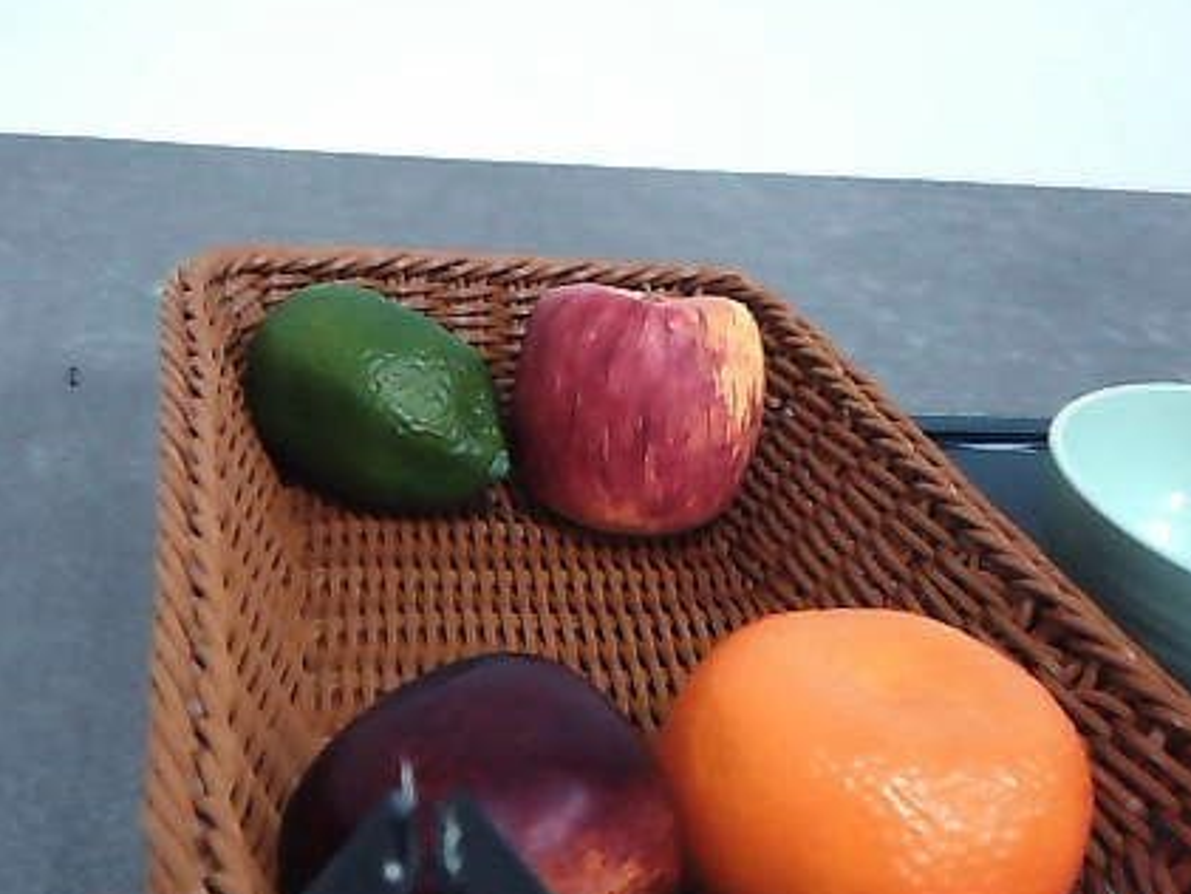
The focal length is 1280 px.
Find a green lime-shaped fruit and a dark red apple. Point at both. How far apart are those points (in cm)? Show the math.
Green lime-shaped fruit: at (374, 403), depth ≈ 34.8 cm
Dark red apple: at (504, 728), depth ≈ 21.2 cm
Gap in the image plane ≈ 7.3 cm
Depth gap = 34.8 - 21.2 = 13.6 cm
Total distance = √(gap in the image plane² + depth gap²) = √(7.3² + 13.6²) = 15.4 cm
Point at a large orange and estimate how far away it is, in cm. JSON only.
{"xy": [884, 785], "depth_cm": 21.6}
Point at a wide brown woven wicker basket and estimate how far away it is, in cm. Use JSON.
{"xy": [298, 606], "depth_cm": 33.0}
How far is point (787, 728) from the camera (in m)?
0.227
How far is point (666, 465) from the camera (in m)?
0.343
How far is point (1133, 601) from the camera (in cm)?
31.8
